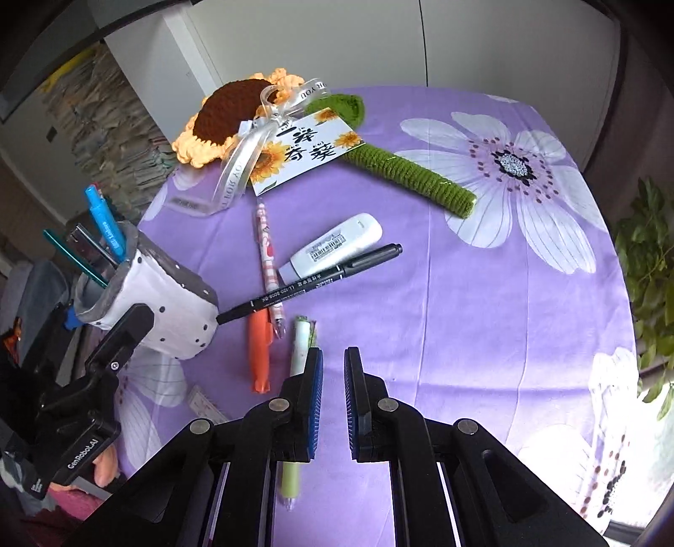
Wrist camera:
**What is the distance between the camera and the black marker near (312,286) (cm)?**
17.2cm

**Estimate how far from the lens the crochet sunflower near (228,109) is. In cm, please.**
24.6cm

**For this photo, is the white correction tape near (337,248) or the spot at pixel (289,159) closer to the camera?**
the white correction tape near (337,248)

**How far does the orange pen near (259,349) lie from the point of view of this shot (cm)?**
16.0cm

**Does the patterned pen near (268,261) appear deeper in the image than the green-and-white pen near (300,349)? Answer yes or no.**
yes

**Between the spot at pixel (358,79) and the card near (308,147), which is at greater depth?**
the spot at pixel (358,79)

